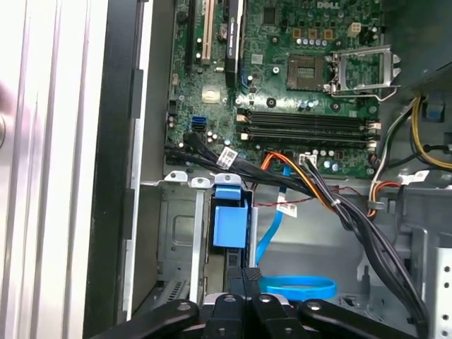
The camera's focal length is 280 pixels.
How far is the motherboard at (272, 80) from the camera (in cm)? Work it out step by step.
True size ~ 23.9 cm
Opposite edges: (171, 72), (380, 89)
Size in the image = sqrt((380 - 171)**2 + (89 - 72)**2) = 210 px
Depth = focal length * true size / size in the image = 280 * 23.9 / 210 = 31.9 cm
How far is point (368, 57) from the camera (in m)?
0.32
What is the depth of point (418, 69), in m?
0.27
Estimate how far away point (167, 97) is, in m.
0.32
